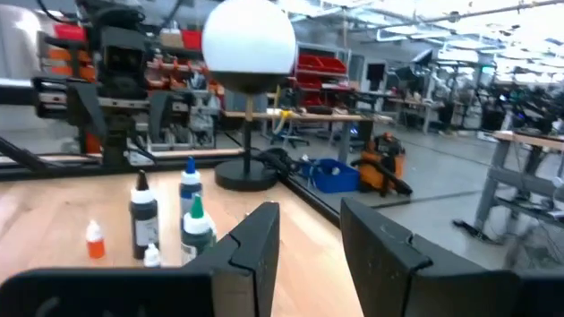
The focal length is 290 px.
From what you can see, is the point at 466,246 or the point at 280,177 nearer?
the point at 280,177

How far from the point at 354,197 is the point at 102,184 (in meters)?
2.628

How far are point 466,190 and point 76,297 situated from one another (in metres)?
4.048

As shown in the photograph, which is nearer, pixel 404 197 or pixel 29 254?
pixel 29 254

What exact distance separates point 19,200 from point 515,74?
6634 mm

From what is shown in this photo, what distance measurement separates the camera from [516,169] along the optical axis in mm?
2276

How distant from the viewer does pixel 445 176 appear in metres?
3.853

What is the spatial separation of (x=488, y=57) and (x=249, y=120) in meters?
6.342

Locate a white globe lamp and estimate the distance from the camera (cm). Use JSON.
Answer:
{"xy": [248, 37], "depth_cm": 56.6}

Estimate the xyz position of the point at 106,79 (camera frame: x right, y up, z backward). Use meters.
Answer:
(-0.222, 0.100, -0.365)

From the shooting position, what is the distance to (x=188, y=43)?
254.8cm

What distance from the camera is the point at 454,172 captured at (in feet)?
13.530

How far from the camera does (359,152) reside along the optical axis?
4.003 m

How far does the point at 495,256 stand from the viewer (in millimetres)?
2068

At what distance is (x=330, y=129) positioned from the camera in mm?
4880

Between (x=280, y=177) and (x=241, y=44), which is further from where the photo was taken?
(x=280, y=177)

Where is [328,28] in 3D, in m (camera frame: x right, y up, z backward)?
(0.869, 2.461, -5.463)

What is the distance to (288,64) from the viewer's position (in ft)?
1.992
